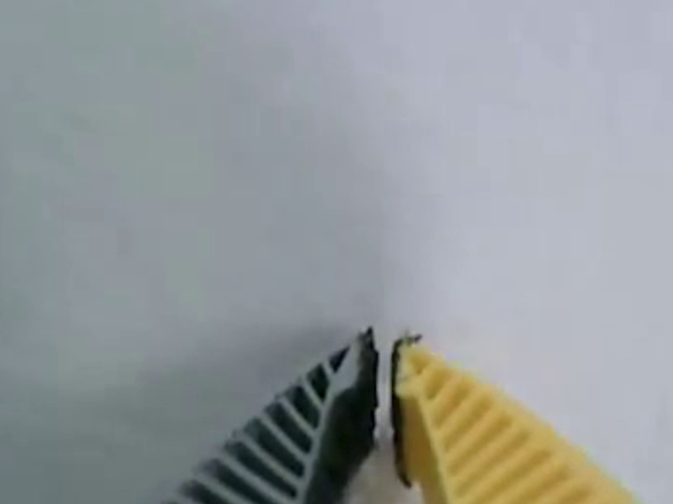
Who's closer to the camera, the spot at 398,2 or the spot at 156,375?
spot at 398,2
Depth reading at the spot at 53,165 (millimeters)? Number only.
155
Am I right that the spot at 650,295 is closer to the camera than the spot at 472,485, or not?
No.
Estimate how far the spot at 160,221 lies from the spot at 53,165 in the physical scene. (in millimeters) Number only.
20
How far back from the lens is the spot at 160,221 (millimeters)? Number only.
153
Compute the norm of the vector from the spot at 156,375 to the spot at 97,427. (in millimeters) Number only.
15
